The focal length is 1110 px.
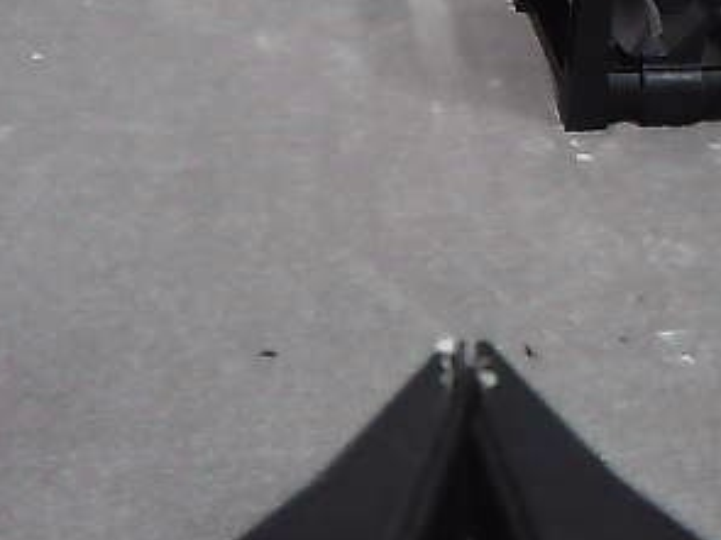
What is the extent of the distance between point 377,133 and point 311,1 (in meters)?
0.116

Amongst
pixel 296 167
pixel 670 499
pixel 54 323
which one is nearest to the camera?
pixel 670 499

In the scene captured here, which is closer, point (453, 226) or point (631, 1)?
point (453, 226)

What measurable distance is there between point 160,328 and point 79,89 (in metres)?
0.143

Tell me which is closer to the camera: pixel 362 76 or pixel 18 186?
pixel 18 186

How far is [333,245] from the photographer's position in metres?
0.347

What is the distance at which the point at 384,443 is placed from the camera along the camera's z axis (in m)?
0.105

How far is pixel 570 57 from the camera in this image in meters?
0.392

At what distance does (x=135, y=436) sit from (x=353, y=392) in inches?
2.16

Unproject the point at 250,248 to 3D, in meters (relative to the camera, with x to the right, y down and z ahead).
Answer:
(-0.034, -0.007, 0.346)

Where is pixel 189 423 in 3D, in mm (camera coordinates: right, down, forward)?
(-42, 38, 290)

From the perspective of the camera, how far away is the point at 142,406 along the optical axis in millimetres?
294

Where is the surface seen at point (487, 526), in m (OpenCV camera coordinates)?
(0.012, 0.024, 0.107)

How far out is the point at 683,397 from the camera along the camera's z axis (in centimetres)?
29.6

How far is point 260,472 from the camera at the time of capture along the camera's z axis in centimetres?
27.7

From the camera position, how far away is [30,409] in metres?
0.295

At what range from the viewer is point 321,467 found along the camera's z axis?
0.278 metres

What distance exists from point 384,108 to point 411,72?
0.104 feet

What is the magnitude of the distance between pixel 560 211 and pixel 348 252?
0.073 metres

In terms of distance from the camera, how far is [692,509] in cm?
26.7

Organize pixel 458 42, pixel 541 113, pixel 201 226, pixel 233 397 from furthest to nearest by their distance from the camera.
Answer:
1. pixel 458 42
2. pixel 541 113
3. pixel 201 226
4. pixel 233 397

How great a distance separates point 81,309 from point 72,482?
0.063 metres

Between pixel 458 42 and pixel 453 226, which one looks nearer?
pixel 453 226
